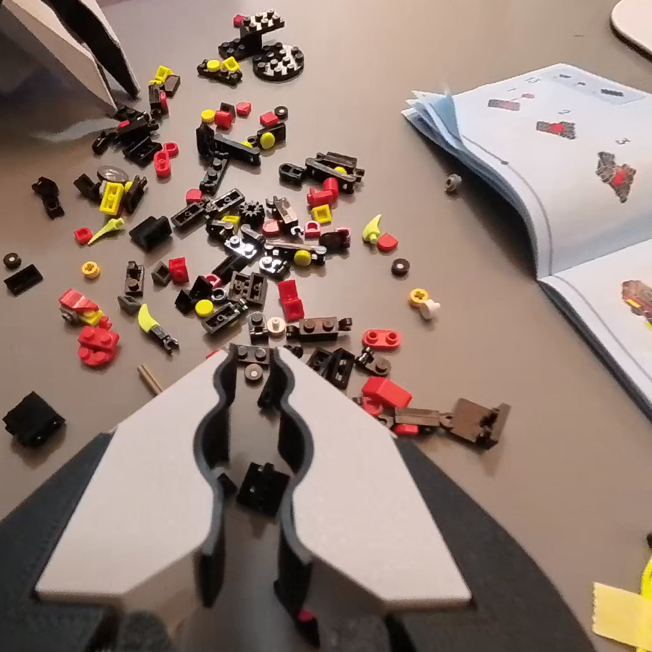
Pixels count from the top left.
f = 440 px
Prompt: If I'm looking through this camera, how far away is the small dark two-stud plate at x=252, y=353? I need it in mm.
Response: The camera is 184 millimetres from the small dark two-stud plate at x=252, y=353.

Prompt: Tell me the distance between the camera and the point at x=639, y=460. I need it in mm.
Response: It's 176 millimetres away.

Prompt: What distance is the point at x=639, y=619 from the camera at? I need it in mm.
Response: The depth is 143 millimetres.

Prompt: the depth at the point at x=262, y=315? I need it in mm.
Response: The point at x=262, y=315 sits about 194 millimetres away.

Prompt: What distance is the point at x=91, y=495 from the camera at? I need it in mm.
Response: Roughly 69 millimetres from the viewpoint.

Prompt: For this photo, is the point at x=605, y=179 or the point at x=547, y=92 closer to the camera?
Response: The point at x=605, y=179 is nearer the lens.

Prompt: How far is the small dark two-stud plate at x=252, y=353 to the point at x=91, y=495? I need it in mm.
Response: 116 millimetres

